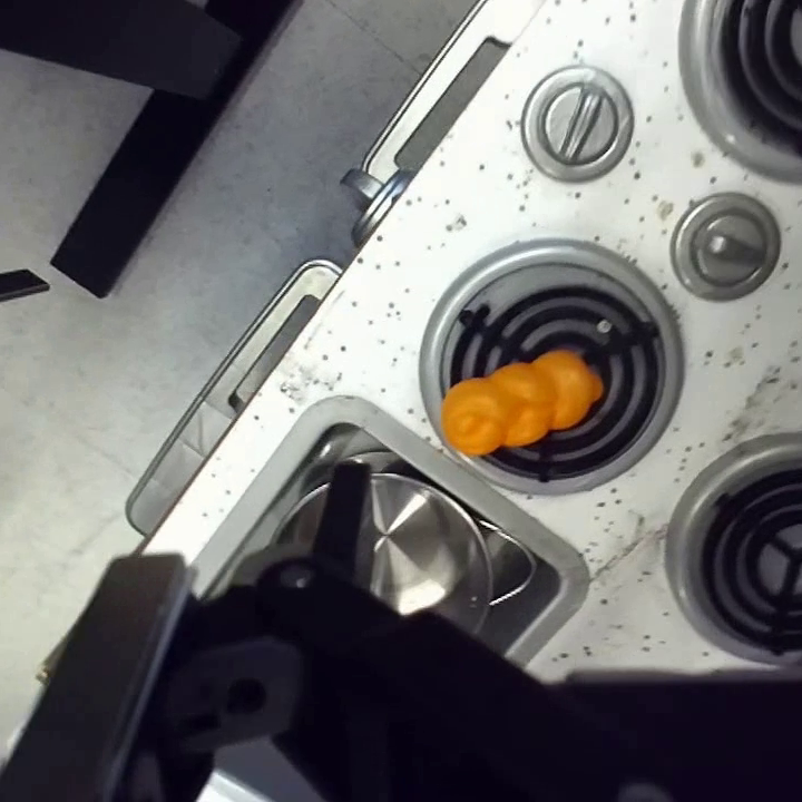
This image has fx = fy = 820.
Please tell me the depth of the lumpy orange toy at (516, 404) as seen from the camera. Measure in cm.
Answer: approx. 38.4 cm
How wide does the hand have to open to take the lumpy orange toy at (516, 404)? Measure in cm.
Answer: approx. 3.9 cm
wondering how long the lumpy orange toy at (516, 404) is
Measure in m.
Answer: approx. 0.080 m
